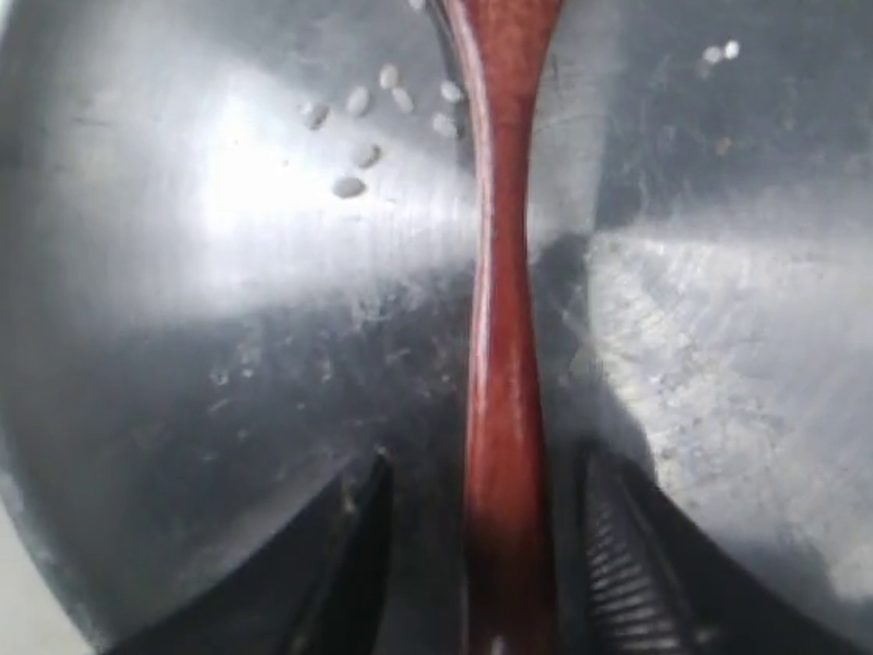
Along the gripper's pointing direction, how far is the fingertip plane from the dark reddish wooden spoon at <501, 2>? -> 25 millimetres.
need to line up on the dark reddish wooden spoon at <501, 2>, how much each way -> 1 millimetre to the right and 74 millimetres up.
